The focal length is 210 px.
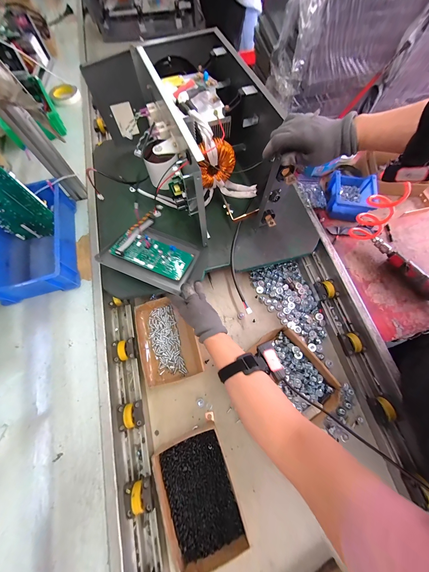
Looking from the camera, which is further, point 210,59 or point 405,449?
point 210,59

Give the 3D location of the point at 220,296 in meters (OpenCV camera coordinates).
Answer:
(0.018, 0.031, 0.611)

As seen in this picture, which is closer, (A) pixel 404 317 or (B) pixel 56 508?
(B) pixel 56 508

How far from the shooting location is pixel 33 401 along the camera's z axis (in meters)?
0.456

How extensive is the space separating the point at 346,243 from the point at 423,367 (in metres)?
0.339

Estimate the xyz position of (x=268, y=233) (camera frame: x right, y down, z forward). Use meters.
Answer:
(0.152, -0.149, 0.576)

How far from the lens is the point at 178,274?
0.504 m

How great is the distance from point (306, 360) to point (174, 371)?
1.119 feet

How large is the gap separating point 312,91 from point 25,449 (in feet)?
3.624

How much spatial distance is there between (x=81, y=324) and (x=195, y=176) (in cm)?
43.6

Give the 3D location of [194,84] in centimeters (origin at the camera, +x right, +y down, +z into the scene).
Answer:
(-4.6, -46.0, 46.8)

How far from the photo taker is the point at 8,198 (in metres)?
0.455

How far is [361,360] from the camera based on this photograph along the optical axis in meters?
0.512

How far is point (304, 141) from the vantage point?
0.331 metres

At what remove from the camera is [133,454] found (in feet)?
1.519

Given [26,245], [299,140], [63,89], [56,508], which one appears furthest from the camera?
[63,89]

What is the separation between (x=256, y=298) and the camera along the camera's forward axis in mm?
602

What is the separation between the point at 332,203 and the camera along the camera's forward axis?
59.6cm

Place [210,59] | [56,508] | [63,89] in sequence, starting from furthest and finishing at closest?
[63,89], [210,59], [56,508]

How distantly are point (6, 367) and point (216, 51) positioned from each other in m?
0.905

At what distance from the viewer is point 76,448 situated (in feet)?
1.389

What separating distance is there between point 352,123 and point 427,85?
67.0 cm

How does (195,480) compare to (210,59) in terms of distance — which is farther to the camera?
(210,59)
